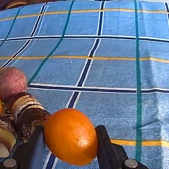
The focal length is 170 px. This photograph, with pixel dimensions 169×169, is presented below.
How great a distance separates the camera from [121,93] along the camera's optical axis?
21.1cm

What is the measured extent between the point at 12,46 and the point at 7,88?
20.7 cm

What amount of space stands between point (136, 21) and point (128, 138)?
0.276m

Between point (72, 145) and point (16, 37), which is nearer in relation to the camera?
point (72, 145)

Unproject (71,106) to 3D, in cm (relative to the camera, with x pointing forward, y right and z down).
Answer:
(20.2, -1.5, 2.6)

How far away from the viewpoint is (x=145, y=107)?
18.8 cm

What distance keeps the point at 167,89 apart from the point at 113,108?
79 millimetres

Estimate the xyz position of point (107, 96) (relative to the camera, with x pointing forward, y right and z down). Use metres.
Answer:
(0.209, 0.028, 0.015)

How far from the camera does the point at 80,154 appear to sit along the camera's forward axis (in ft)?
0.327

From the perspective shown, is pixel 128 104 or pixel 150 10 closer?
pixel 128 104

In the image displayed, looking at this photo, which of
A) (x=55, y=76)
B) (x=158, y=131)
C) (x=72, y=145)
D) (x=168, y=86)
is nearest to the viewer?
(x=72, y=145)

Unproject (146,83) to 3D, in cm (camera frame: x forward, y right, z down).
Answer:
(22.2, 8.4, -0.2)

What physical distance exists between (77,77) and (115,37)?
14.3 centimetres

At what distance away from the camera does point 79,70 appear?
0.264 meters

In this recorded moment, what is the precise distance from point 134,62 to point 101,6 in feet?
0.615

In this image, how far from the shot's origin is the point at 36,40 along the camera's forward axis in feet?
1.207

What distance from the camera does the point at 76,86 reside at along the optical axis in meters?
0.235

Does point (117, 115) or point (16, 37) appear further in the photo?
point (16, 37)

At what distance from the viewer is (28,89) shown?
0.784ft

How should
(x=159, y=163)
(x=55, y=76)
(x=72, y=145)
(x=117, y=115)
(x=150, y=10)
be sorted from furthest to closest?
(x=150, y=10) → (x=55, y=76) → (x=117, y=115) → (x=159, y=163) → (x=72, y=145)

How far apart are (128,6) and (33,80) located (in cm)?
27.4

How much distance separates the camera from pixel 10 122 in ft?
0.517

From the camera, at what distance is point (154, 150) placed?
14.4cm
